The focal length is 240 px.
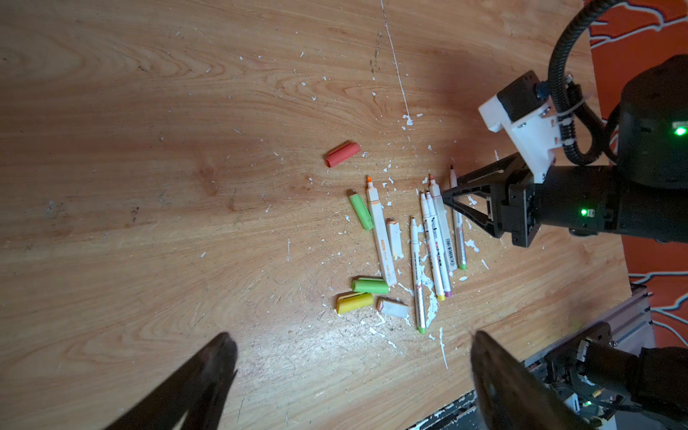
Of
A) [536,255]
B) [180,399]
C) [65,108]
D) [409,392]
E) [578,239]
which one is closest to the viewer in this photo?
[180,399]

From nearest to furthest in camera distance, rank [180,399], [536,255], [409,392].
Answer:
[180,399]
[409,392]
[536,255]

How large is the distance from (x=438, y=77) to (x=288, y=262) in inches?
12.39

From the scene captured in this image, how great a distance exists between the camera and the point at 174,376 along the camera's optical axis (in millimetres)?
68

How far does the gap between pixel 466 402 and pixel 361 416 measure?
0.16 m

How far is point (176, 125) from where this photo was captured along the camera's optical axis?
0.704 feet

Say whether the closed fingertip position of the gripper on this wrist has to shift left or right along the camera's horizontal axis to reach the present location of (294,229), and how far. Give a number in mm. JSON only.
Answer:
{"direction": "left", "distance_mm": 56}

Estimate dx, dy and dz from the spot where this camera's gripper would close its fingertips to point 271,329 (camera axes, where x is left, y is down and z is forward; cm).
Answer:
(7.5, 6.0, 13.8)

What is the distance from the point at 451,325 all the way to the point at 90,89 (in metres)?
0.43

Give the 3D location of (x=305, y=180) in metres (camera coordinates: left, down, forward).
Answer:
(0.046, -0.026, 0.258)

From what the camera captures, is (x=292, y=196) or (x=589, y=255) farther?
(x=589, y=255)

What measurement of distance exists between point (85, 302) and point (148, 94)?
0.16 metres

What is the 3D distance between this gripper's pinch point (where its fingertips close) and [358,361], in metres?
0.20

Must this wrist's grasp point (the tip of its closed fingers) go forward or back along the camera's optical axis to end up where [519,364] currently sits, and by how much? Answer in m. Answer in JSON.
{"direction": "back", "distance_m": 0.018}

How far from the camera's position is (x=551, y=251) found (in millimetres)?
424

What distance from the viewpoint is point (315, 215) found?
0.26 metres

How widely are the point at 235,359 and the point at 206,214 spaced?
155 mm

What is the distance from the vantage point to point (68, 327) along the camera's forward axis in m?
0.18

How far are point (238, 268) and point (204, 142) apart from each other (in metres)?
0.11

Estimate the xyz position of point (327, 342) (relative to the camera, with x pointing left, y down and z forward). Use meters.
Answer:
(0.023, 0.133, 0.253)

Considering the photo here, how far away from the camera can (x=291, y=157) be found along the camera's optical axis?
0.25 metres

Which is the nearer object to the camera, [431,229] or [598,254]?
[431,229]

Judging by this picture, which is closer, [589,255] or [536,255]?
[536,255]

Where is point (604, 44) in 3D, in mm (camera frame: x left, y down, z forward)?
(-621, -369, 585)

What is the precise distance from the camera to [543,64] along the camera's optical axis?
1.530 feet

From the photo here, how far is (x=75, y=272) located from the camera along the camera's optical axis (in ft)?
0.59

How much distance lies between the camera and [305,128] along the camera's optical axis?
0.26 metres
